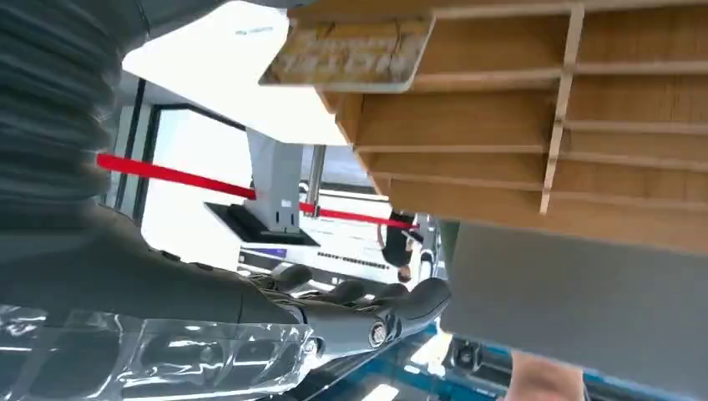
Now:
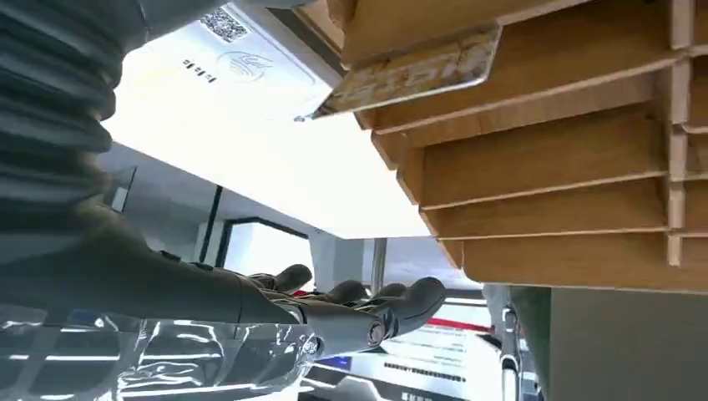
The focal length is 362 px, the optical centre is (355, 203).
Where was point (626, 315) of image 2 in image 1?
[513, 236]
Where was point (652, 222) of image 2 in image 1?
[534, 182]
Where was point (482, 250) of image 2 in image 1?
[405, 184]
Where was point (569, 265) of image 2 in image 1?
[471, 204]
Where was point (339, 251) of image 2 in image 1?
[278, 150]
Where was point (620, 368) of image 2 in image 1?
[499, 276]
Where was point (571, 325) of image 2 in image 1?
[471, 241]
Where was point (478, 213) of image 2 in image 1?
[405, 156]
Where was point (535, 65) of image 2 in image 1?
[463, 47]
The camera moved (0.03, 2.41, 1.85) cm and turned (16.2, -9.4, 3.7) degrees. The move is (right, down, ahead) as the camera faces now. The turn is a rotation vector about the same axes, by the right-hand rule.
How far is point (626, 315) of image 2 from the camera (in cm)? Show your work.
Match in image 1: (513, 236)
Lens distortion: small
Without the rotation = (513, 236) rotated by (-16.2, 9.4, -3.7) degrees = (611, 339)
Disparity in y = 339 - 315 = 24 px
Pixels from centre = 339 - 203 = 136 px
Depth = (focal length * move down - pixels from centre * move ahead) / disparity = (362 * 2.41 - 136 * 1.85) / 24 = (872.42 - 251.6) / 24 = 620.82 / 24 = 25.9 cm
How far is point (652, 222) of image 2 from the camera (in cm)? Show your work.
Match in image 1: (534, 182)
Lens distortion: small
Without the rotation = (534, 182) rotated by (-16.2, 9.4, -3.7) degrees = (622, 274)
Disparity in y = 274 - 222 = 52 px
Pixels from centre = 274 - 203 = 71 px
Depth = (focal length * move down - pixels from centre * move ahead) / disparity = (362 * 2.41 - 71 * 1.85) / 52 = (872.42 - 131.35) / 52 = 741.07 / 52 = 14.3 cm
